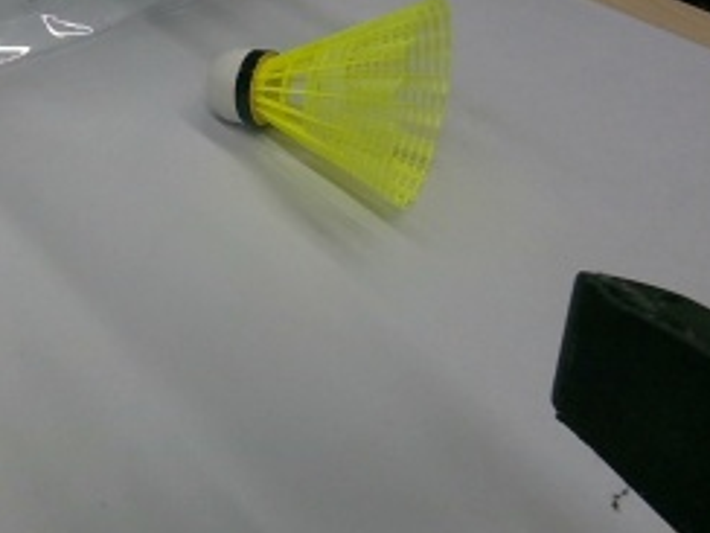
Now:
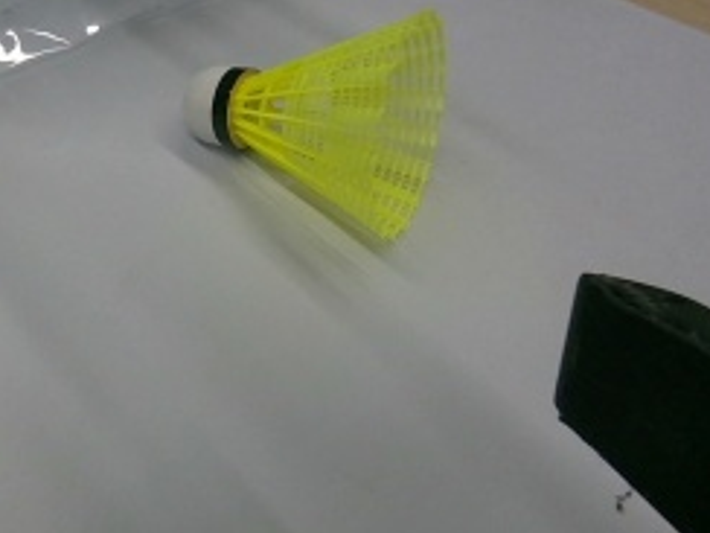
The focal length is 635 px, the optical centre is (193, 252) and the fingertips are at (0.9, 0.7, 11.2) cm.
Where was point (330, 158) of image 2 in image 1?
[344, 134]
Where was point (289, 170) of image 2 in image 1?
[307, 145]
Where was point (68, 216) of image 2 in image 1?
[99, 184]
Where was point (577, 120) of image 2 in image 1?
[571, 114]
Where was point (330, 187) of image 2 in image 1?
[345, 159]
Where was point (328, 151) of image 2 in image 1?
[343, 126]
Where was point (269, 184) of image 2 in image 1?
[287, 160]
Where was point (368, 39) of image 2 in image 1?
[381, 22]
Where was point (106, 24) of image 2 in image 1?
[127, 13]
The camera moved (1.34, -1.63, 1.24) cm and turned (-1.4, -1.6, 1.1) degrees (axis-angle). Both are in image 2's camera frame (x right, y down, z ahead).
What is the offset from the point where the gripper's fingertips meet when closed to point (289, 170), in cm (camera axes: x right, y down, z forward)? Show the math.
Match in image 1: (307, 145)
Lens distortion: small
Without the rotation = (307, 145) rotated by (1.4, 1.6, -1.1) degrees = (324, 126)
Shift in y = 126 − 170 = -44 px
Pixels from centre = 126 − 252 = -126 px
Depth = (focal length × move down − pixels from centre × move ahead) ÷ shift = (635 × (-1.63) − (-126) × 1.24) ÷ (-44) = (-1035.05 − (-156.24)) ÷ (-44) = -878.81 ÷ (-44) = 20.0 cm
Right of the camera = (x − centre x) × depth ÷ focal length = (289 − 193) × 20.0 ÷ 635 = 3.0 cm
Down from the camera = (y − centre y) × depth ÷ focal length = (170 − 252) × 20.0 ÷ 635 = -2.6 cm
From the fingertips = (right, down, depth) − fingertips = (3.0, -2.6, 20.0) − (0.9, 0.7, 11.2) = (2.1, -3.3, 8.8) cm
Is that point where the fingertips would close? no
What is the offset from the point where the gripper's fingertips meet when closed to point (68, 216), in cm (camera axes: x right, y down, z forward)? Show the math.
Match in image 1: (99, 184)
Lens distortion: small
Without the rotation = (99, 184) rotated by (1.4, 1.6, -1.1) degrees = (115, 170)
Shift in x = 115 − 68 = 47 px
Pixels from centre = 115 − 193 = -78 px
Depth = (focal length × move right − pixels from centre × move ahead) ÷ shift = (635 × 1.34 − (-78) × 1.24) ÷ 47 = (850.9 − (-96.72)) ÷ 47 = 947.62 ÷ 47 = 20.2 cm
Right of the camera = (x − centre x) × depth ÷ focal length = (68 − 193) × 20.2 ÷ 635 = -4.0 cm
Down from the camera = (y − centre y) × depth ÷ focal length = (216 − 252) × 20.2 ÷ 635 = -1.1 cm
From the fingertips = (right, down, depth) − fingertips = (-4.0, -1.1, 20.2) − (0.9, 0.7, 11.2) = (-4.9, -1.8, 9.0) cm
Is that point where the fingertips would close? no
